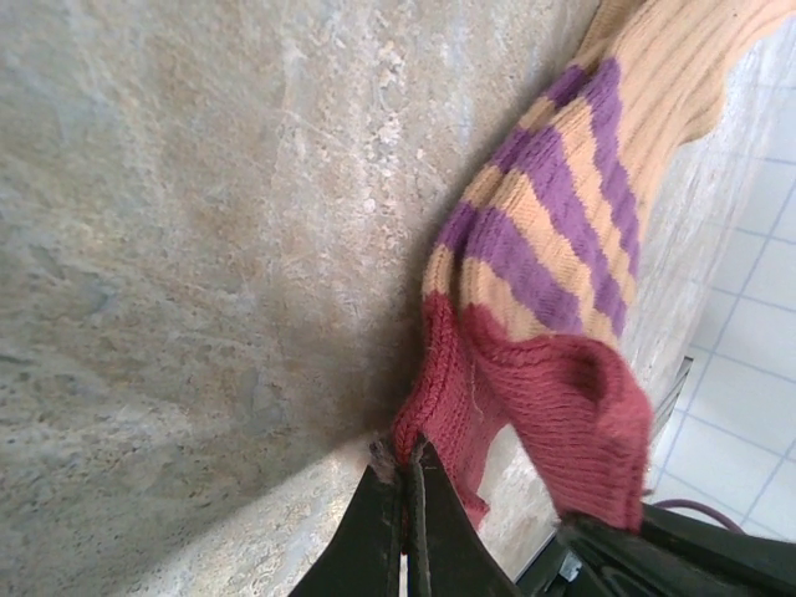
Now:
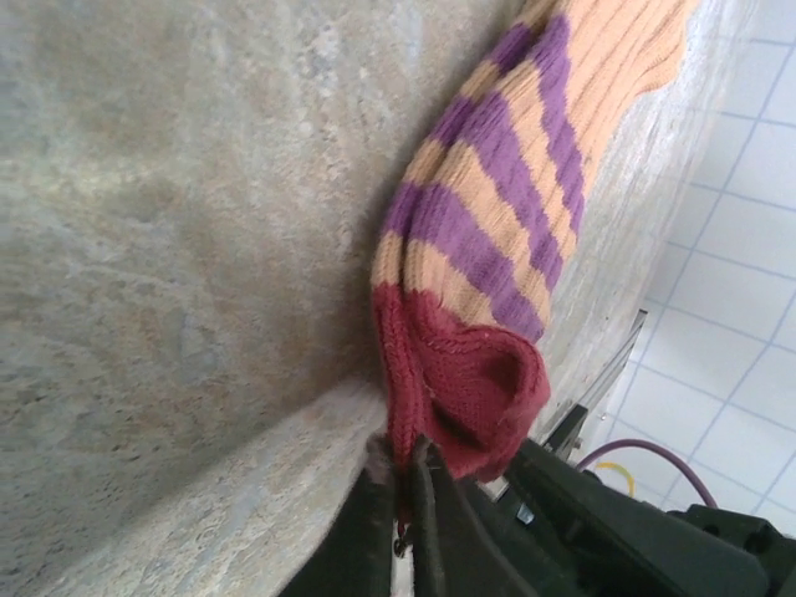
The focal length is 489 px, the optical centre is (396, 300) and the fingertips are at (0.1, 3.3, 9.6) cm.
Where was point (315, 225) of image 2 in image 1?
[373, 289]
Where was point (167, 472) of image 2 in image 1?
[232, 518]
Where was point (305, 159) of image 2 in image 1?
[367, 232]
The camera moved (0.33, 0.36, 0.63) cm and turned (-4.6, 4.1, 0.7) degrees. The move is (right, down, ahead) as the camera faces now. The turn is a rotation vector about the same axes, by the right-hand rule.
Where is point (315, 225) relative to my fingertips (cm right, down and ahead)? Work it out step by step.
Match in image 1: (373, 289)
Lens distortion: small
With the camera's turn undone = (373, 289) rotated by (4.6, -4.1, -0.7) degrees = (337, 250)
Parallax in y = 250 − 225 = 25 px
Pixels from centre = 250 − 300 = -50 px
Depth = (focal length × move down − pixels from centre × move ahead) ÷ parallax = (489 × 0.36 − (-50) × 0.63) ÷ 25 = (176.04 − (-31.5)) ÷ 25 = 207.54 ÷ 25 = 8.3 cm
Right of the camera = (x − centre x) × depth ÷ focal length = (315 − 396) × 8.3 ÷ 489 = -1.4 cm
Down from the camera = (y − centre y) × depth ÷ focal length = (225 − 300) × 8.3 ÷ 489 = -1.3 cm
Offset = (right, down, depth) − fingertips = (-1.4, -1.3, 8.3) − (0.1, 3.3, 9.6) = (-1.5, -4.6, -1.3) cm
Between the fingers? no
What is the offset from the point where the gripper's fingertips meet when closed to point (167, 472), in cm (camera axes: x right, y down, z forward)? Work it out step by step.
Match in image 1: (232, 518)
Lens distortion: small
With the camera's turn undone = (232, 518) rotated by (4.6, -4.1, -0.7) degrees = (201, 480)
Parallax in x = 201 − 167 = 34 px
Pixels from centre = 201 − 396 = -195 px
Depth = (focal length × move right − pixels from centre × move ahead) ÷ parallax = (489 × 0.33 − (-195) × 0.63) ÷ 34 = (161.37 − (-122.85)) ÷ 34 = 284.22 ÷ 34 = 8.4 cm
Right of the camera = (x − centre x) × depth ÷ focal length = (167 − 396) × 8.4 ÷ 489 = -3.9 cm
Down from the camera = (y − centre y) × depth ÷ focal length = (472 − 300) × 8.4 ÷ 489 = 3.0 cm
Offset = (right, down, depth) − fingertips = (-3.9, 3.0, 8.4) − (0.1, 3.3, 9.6) = (-4.0, -0.3, -1.2) cm
Between the fingers? maybe
